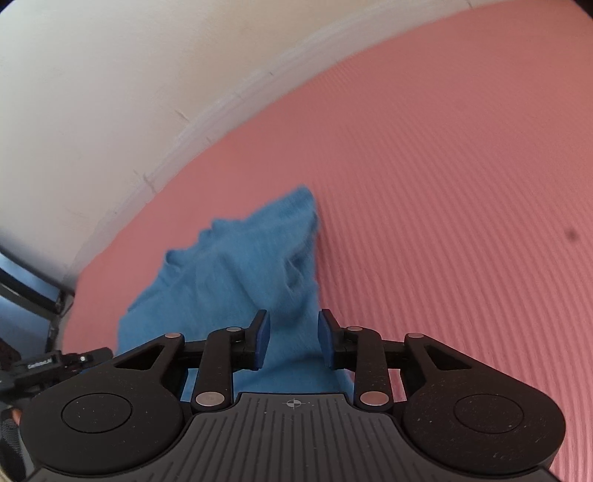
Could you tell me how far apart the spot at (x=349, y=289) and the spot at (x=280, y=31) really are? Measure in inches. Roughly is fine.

16 in.

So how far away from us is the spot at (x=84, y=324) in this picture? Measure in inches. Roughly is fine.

22 in.

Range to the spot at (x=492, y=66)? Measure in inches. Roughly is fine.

8 in.

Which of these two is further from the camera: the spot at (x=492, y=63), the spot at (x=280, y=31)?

The spot at (x=280, y=31).

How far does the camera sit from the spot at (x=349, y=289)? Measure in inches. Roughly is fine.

8 in.

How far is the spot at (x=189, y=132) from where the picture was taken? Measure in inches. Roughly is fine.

18 in.

